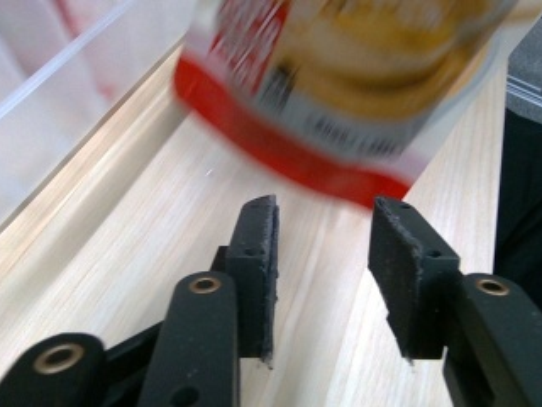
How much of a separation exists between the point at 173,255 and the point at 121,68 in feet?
0.281

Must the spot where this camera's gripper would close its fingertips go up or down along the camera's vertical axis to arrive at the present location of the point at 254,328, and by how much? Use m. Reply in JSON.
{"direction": "down", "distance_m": 0.019}

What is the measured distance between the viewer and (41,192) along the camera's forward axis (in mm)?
159

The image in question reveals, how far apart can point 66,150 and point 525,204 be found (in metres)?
0.306

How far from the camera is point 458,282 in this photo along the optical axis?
0.224 feet

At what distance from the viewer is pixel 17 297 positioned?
0.139 m

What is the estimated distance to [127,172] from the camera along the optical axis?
0.553 feet

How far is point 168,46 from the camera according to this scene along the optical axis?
0.651 feet

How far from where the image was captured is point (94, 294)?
0.143 metres

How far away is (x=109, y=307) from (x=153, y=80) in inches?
4.61

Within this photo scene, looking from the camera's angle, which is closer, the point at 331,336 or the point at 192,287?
the point at 192,287

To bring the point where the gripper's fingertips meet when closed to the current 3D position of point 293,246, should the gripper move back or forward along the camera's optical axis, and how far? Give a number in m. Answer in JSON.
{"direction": "forward", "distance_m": 0.050}

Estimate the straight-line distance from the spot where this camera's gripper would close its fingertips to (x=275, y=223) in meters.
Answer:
0.022

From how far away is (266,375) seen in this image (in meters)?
0.136

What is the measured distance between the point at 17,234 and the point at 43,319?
37 mm

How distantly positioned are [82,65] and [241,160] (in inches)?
2.95

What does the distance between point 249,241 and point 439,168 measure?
0.150 meters

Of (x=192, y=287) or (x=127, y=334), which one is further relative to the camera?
(x=127, y=334)

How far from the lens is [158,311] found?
142mm

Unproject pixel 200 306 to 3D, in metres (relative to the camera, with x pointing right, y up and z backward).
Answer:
(-0.012, -0.017, -0.063)

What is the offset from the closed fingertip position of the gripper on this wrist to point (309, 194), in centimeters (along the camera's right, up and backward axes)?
(0.1, 1.1, -6.3)

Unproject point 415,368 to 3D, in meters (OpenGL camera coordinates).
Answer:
(0.058, -0.066, -0.143)

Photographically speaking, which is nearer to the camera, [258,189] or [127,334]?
[127,334]

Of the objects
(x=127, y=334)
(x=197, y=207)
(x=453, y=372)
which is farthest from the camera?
(x=197, y=207)

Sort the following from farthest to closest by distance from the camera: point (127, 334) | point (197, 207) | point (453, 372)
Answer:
point (197, 207)
point (127, 334)
point (453, 372)

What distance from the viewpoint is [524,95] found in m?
1.111

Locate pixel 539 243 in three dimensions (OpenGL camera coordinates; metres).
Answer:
(0.194, -0.029, -0.253)
